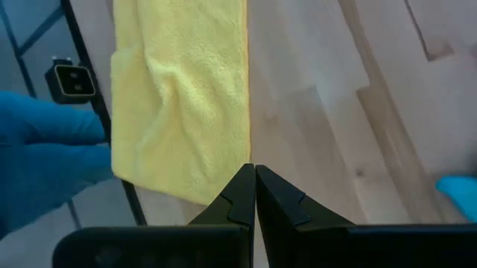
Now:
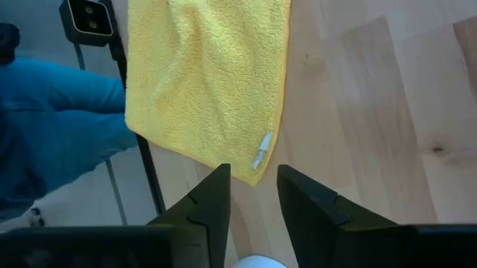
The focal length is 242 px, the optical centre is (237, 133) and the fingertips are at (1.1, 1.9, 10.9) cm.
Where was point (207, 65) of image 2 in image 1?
[186, 120]
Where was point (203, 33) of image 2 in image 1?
[181, 95]
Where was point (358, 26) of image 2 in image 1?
[297, 91]
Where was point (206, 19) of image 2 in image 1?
[182, 84]
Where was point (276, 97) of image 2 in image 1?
[245, 142]
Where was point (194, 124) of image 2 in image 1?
[178, 168]
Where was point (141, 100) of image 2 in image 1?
[126, 149]
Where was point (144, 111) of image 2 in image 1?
[130, 158]
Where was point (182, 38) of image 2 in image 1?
[164, 100]
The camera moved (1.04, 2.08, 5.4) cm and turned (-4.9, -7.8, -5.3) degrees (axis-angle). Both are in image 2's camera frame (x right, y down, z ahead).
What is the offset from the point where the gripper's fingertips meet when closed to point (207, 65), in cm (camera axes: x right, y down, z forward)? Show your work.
In image 1: (186, 120)
Lens distortion: small
Corrected for the turn = (186, 120) rotated by (4.9, 7.8, 5.3) degrees = (222, 96)
Parallax in y = 96 - 65 = 31 px
Pixels from centre = 96 - 133 = -37 px
Depth = (focal length * move down - pixels from centre * move ahead) / parallax = (242 * 2.08 - (-37) * 5.4) / 31 = (503.36 - (-199.8)) / 31 = 703.16 / 31 = 22.7 cm
Right of the camera = (x - centre x) * depth / focal length = (207 - 237) * 22.7 / 242 = -2.8 cm
Down from the camera = (y - centre y) * depth / focal length = (65 - 133) * 22.7 / 242 = -6.4 cm
From the fingertips = (right, down, depth) - fingertips = (-2.8, -6.4, 22.7) - (1.1, 1.9, 10.9) = (-3.9, -8.3, 11.8) cm
Between the fingers? no
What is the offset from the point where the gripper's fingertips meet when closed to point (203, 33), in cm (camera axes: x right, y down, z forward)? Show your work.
In image 1: (181, 95)
Lens distortion: small
Corrected for the turn = (181, 95) rotated by (4.9, 7.8, 5.3) degrees = (219, 71)
Parallax in y = 71 - 33 = 38 px
Pixels from centre = 71 - 133 = -62 px
Depth = (focal length * move down - pixels from centre * move ahead) / parallax = (242 * 2.08 - (-62) * 5.4) / 38 = (503.36 - (-334.8)) / 38 = 838.16 / 38 = 22.1 cm
Right of the camera = (x - centre x) * depth / focal length = (203 - 237) * 22.1 / 242 = -3.1 cm
Down from the camera = (y - centre y) * depth / focal length = (33 - 133) * 22.1 / 242 = -9.1 cm
From the fingertips = (right, down, depth) - fingertips = (-3.1, -9.1, 22.1) - (1.1, 1.9, 10.9) = (-4.2, -11.0, 11.2) cm
Between the fingers? no
